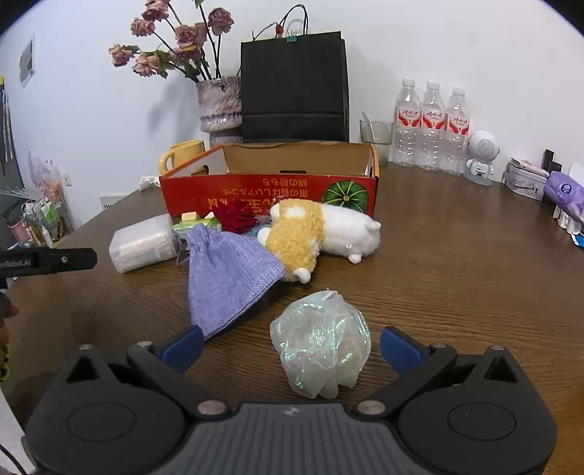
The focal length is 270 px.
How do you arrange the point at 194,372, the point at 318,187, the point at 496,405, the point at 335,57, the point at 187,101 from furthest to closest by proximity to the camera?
1. the point at 187,101
2. the point at 335,57
3. the point at 318,187
4. the point at 194,372
5. the point at 496,405

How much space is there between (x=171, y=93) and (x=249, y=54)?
39.0cm

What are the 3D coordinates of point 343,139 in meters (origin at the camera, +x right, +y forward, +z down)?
(0.113, 0.561, -0.278)

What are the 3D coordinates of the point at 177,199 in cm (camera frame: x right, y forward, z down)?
(-18.4, 39.6, -10.2)

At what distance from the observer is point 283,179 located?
0.338 m

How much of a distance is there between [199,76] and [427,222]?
663mm

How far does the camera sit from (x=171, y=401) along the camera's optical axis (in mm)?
54

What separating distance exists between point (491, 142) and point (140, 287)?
2.413ft

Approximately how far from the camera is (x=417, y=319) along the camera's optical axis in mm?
219

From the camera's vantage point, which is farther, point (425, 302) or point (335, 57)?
point (335, 57)

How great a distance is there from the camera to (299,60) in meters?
0.486

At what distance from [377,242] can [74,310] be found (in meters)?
0.366

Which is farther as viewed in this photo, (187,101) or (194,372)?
(187,101)

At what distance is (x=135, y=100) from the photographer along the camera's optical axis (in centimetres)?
77.5

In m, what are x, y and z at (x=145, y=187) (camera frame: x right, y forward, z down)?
(-0.368, 0.585, -0.188)

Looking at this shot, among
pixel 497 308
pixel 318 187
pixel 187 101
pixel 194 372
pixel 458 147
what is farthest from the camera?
pixel 187 101

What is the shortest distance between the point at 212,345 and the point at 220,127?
0.604m

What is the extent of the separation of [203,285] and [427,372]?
220 mm

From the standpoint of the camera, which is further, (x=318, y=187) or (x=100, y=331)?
(x=318, y=187)

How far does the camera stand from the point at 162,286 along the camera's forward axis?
0.275m

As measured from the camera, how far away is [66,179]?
118.7cm

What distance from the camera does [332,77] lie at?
0.482m

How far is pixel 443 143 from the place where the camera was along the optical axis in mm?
538
